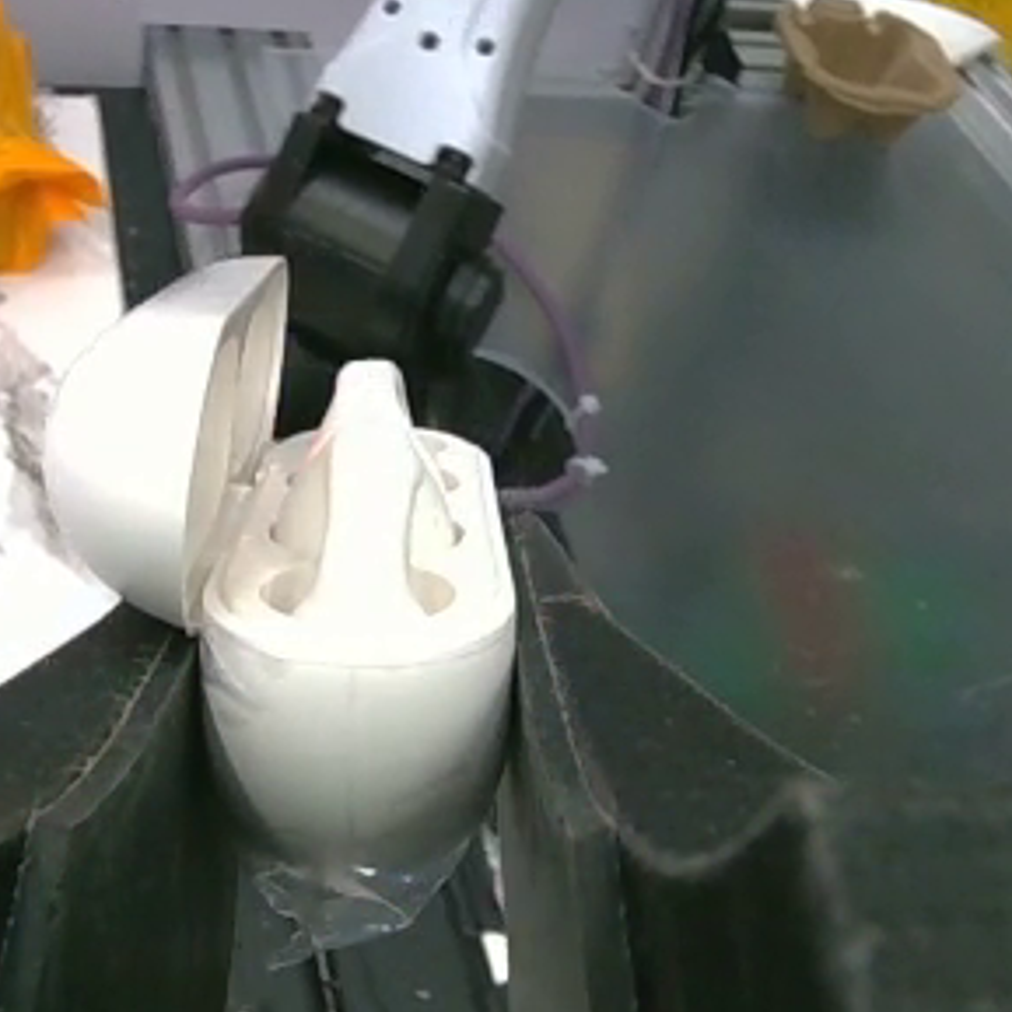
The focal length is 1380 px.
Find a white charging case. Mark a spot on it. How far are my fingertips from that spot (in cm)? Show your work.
Where the fingertips would meet: at (374, 550), depth ≈ 14.9 cm
White charging case: at (334, 562), depth ≈ 10.3 cm
Ahead = object depth − fingertip depth = 10.3 − 14.9 = -4.6 cm
Right of the fingertips ≈ -0.1 cm
Down from the fingertips ≈ -0.5 cm
Straight-line distance = √(ahead² + right² + down²) = √((-4.6)² + (-0.1)² + (-0.5)²) = 4.6 cm
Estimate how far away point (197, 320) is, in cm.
10.6
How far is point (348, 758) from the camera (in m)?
0.095
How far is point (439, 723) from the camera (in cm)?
9.6
